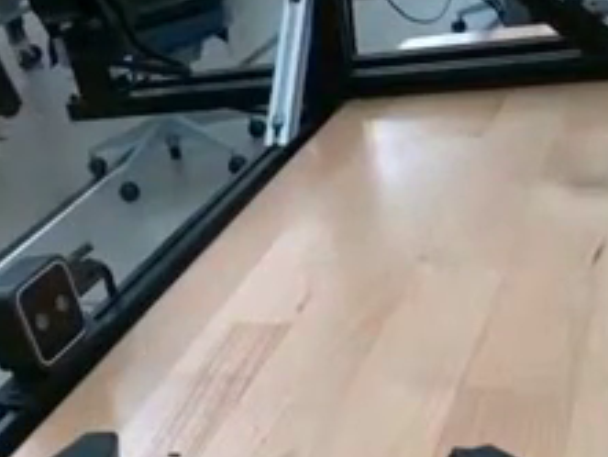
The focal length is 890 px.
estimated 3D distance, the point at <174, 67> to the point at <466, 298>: 0.527 m
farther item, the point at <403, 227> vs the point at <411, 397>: The point at <403, 227>
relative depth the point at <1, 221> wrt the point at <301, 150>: 2.390 m
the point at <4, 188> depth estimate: 3.395 m
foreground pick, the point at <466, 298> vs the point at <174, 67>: The point at <466, 298>
